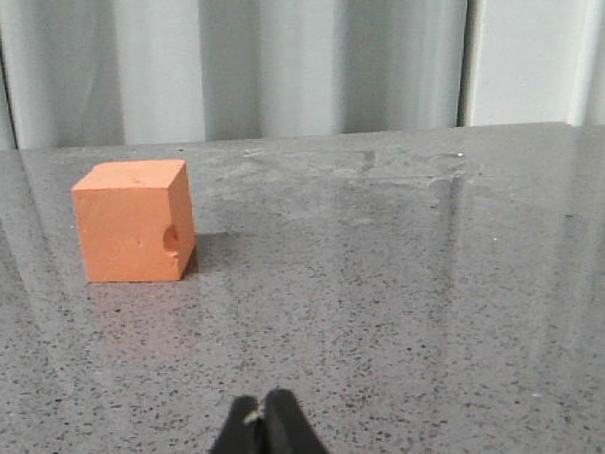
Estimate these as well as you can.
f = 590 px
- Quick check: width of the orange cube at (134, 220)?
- about 7.7 centimetres
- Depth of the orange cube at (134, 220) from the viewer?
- about 36.0 centimetres
